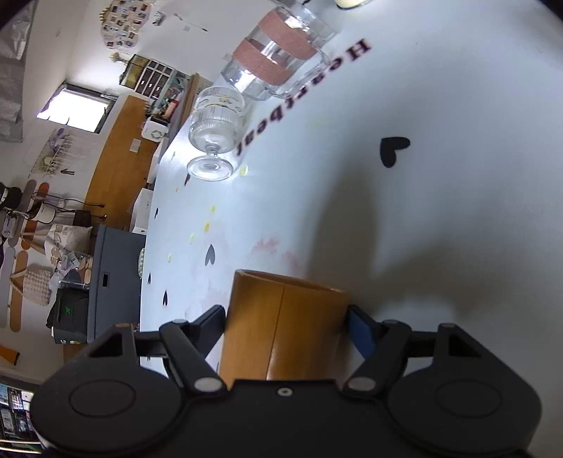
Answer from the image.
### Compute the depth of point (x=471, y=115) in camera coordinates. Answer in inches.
4.6 inches.

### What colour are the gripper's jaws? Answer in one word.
Black

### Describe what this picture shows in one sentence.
A gripper's view, tilted sideways, of a pale tabletop with an object between the jaws, glassware and scattered heart shapes, and a cluttered room behind.

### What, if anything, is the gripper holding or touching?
It has a smooth orange-brown object with rounded sides between its jaws.

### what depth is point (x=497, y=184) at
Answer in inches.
4.1 inches.

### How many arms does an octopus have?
Eight arms

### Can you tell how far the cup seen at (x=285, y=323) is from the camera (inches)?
4.2 inches.

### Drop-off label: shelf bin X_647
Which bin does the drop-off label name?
Shelf bin X_647

